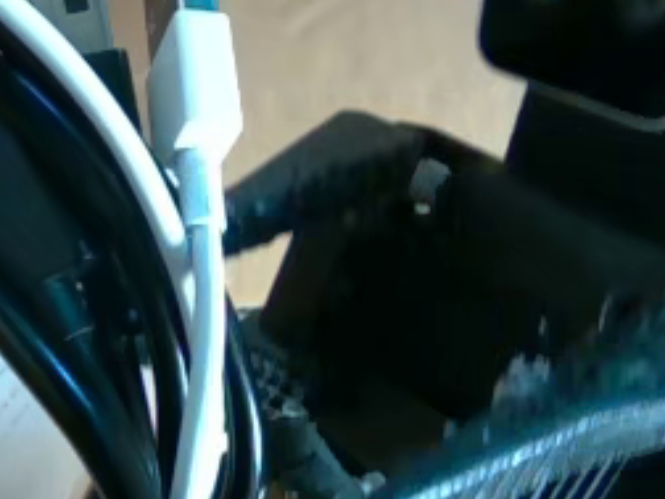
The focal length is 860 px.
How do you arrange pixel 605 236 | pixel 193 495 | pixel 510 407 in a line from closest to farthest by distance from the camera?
pixel 193 495, pixel 510 407, pixel 605 236

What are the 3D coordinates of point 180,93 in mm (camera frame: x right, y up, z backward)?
(-16, 16, -86)

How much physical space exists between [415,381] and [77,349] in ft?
0.357

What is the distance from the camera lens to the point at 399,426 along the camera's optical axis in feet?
0.589

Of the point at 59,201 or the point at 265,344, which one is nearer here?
the point at 59,201

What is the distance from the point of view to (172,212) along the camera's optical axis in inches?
3.37

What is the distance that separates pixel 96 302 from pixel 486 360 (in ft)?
0.338

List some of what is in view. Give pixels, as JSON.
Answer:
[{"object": "white cord", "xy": [196, 228]}]

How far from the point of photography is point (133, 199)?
3.38 inches

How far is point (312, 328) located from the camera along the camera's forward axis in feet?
0.606

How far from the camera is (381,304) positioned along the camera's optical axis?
18.6 cm

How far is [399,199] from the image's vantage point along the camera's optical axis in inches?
7.06

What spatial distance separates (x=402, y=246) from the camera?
0.182 meters

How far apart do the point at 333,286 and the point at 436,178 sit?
0.098ft

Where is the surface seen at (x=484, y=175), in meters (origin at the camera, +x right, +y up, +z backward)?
(0.029, 0.014, -0.178)

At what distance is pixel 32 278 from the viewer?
84mm

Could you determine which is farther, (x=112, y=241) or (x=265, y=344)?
(x=265, y=344)

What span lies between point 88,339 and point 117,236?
1.1 cm
